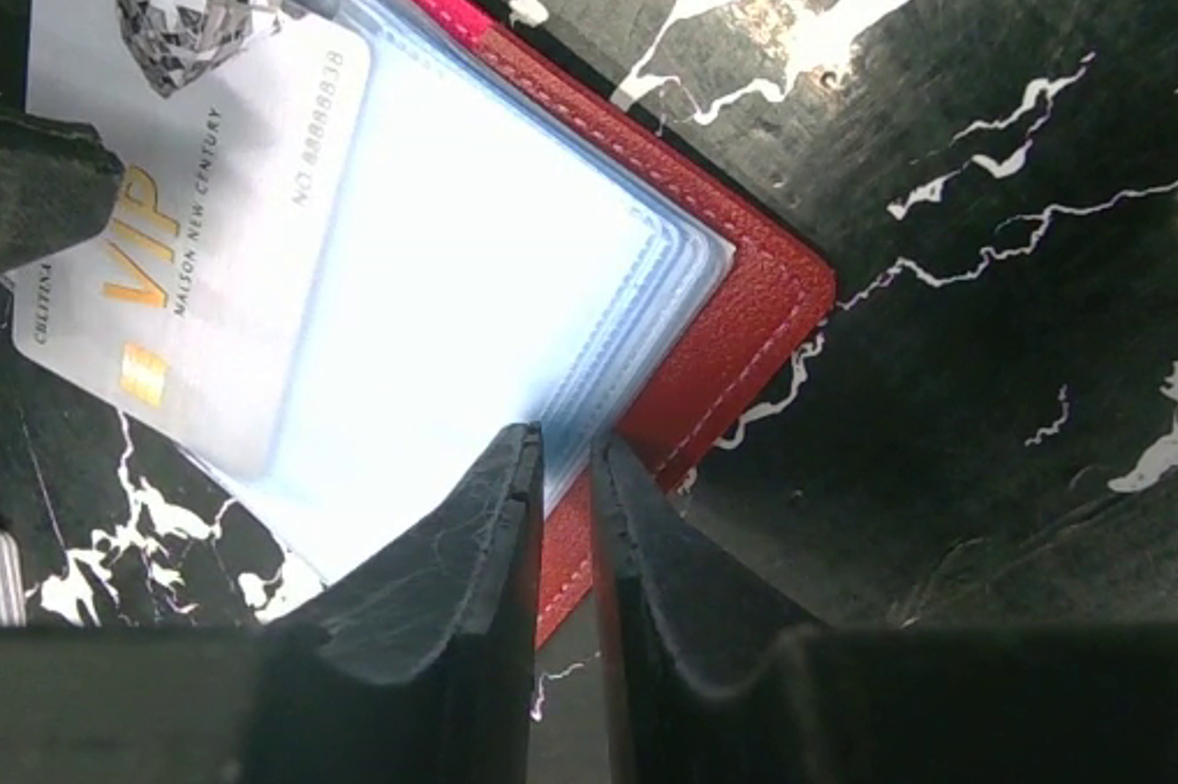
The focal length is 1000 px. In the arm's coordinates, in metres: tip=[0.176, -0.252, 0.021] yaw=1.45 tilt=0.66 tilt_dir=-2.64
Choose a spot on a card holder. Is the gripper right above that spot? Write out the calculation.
Card holder: pixel (764, 308)
Spot straight below the gripper: (566, 451)
Offset right in the image ~ 0.028 m
Offset up in the image ~ 0.026 m
Image right, in the arm's axes = (cos(yaw), sin(yaw)) = (cos(1.45), sin(1.45)) = (0.121, 0.993)
Image up, in the arm's axes = (-sin(yaw), cos(yaw)) = (-0.993, 0.121)
Move = offset right * image right + offset up * image up = 0.028 * (0.121, 0.993) + 0.026 * (-0.993, 0.121) = (-0.022, 0.031) m
Target = tip + move = (0.176, -0.252) + (-0.022, 0.031) = (0.154, -0.221) m
Distance to move = sqrt((-0.022)**2 + 0.031**2) = 0.038 m
Lined up (within 0.02 m)? 0.038 >= 0.02, so no
